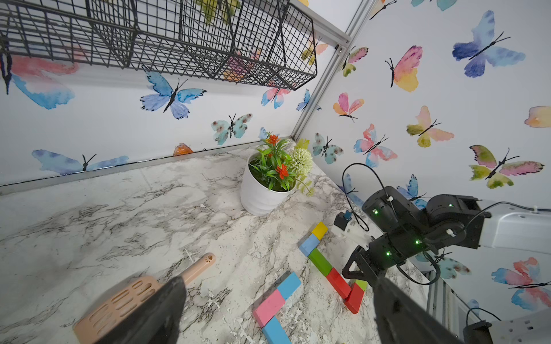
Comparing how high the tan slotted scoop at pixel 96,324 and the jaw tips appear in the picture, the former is lower.
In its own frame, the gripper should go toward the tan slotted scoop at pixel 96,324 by 9 inches left and 7 inches down.
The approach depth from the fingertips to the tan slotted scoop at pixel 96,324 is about 3 inches.
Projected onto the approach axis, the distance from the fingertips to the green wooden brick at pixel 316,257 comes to 11 inches.
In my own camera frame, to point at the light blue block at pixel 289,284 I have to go down.
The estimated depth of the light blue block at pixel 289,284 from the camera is 16 inches.
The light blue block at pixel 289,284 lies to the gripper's right.
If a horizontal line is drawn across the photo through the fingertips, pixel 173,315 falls below it.
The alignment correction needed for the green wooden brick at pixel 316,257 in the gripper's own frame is 4 inches right and 12 inches down.
